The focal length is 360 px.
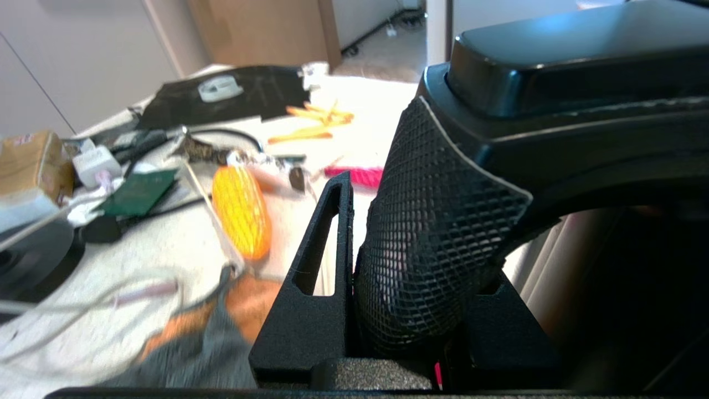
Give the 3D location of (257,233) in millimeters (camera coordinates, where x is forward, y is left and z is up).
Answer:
(330, 90, -24)

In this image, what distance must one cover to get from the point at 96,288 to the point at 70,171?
0.226 m

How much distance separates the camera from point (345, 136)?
496mm

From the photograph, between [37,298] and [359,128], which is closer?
[37,298]

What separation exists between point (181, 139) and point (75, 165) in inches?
5.55

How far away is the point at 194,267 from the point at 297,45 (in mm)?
2516

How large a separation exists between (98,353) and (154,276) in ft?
0.256

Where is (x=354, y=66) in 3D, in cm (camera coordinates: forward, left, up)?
(293.5, 1.2, 115.2)

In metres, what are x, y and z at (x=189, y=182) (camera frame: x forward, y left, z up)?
(0.448, 0.208, 0.031)

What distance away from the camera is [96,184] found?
1.520ft

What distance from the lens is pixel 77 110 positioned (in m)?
1.388

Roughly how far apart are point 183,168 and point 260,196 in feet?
0.511

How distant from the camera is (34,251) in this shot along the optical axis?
37.3 cm

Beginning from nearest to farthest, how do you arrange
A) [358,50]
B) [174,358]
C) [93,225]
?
[174,358] → [93,225] → [358,50]

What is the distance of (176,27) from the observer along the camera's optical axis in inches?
70.39

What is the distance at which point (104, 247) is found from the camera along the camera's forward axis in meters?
0.388

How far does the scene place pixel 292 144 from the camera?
49.6 centimetres

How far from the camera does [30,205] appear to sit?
0.398 metres

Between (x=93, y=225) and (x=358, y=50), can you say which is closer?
(x=93, y=225)

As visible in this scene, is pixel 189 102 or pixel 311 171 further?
pixel 189 102

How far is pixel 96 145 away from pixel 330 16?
260.7 centimetres

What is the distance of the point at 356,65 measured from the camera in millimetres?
2945

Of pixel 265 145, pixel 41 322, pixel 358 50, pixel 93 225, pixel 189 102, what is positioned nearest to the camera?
pixel 41 322
